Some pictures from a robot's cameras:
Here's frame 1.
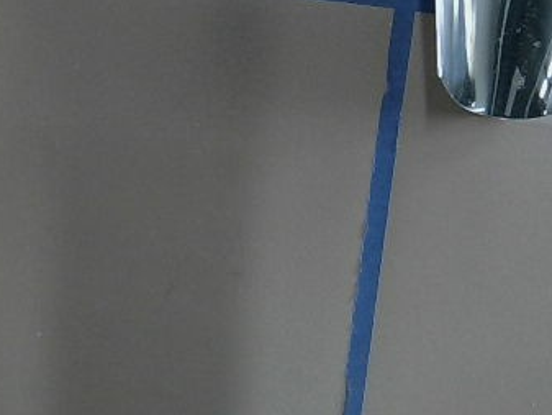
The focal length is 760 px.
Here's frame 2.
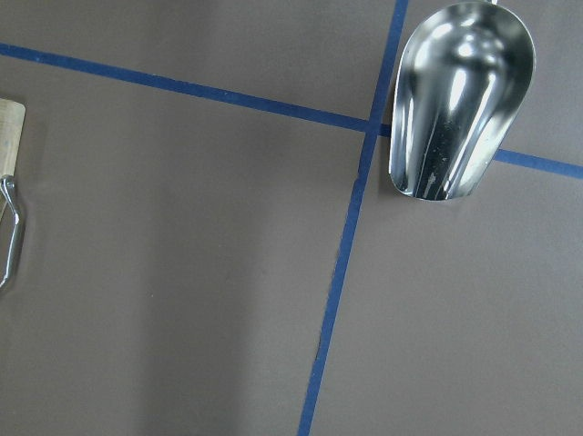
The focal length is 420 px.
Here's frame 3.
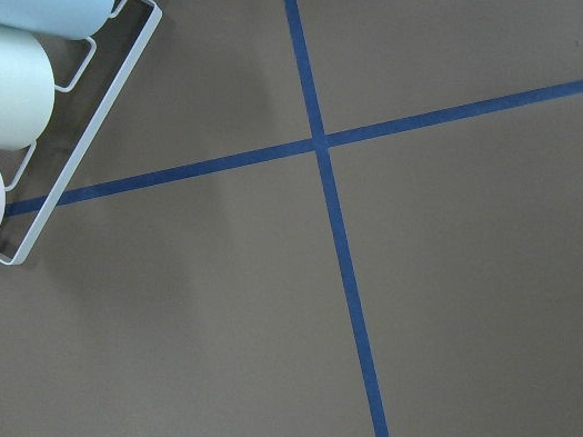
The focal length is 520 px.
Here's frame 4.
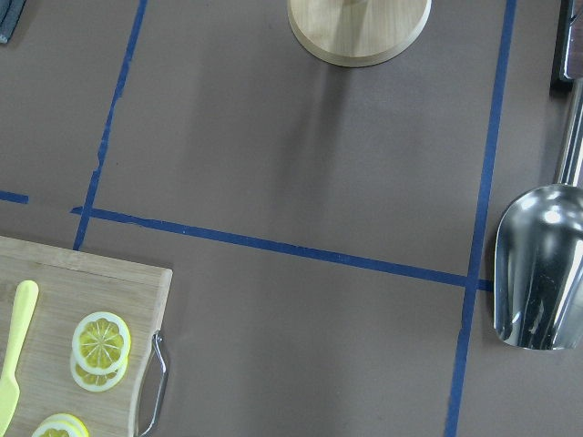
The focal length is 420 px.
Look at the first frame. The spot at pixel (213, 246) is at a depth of 36.4 centimetres.
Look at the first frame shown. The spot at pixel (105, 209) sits 36.6 centimetres from the camera.
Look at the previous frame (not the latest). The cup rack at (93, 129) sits 40.5 centimetres from the camera.
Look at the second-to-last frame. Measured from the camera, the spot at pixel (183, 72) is 40.5 centimetres away.
